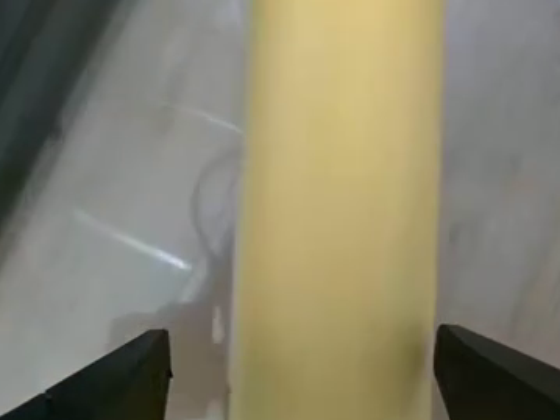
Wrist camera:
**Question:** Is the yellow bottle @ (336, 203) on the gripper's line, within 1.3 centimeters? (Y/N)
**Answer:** N

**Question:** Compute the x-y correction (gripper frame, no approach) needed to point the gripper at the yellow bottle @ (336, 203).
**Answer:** right 9 millimeters / up 26 millimeters

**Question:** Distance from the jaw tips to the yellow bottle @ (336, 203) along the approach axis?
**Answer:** 18 millimeters

